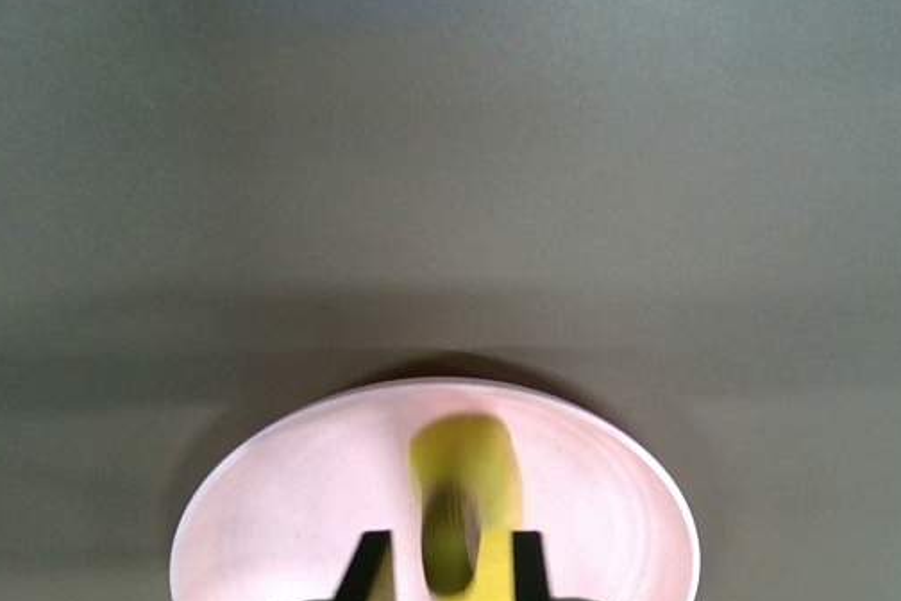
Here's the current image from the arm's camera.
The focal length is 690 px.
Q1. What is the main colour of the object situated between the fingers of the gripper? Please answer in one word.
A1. Yellow

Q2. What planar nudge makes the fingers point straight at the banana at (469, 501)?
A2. right: 0.3 centimetres, up: 0.9 centimetres

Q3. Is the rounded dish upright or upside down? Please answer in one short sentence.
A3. The dish is upright.

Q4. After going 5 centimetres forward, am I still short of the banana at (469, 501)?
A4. no

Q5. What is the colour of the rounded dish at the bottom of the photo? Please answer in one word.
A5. Pink

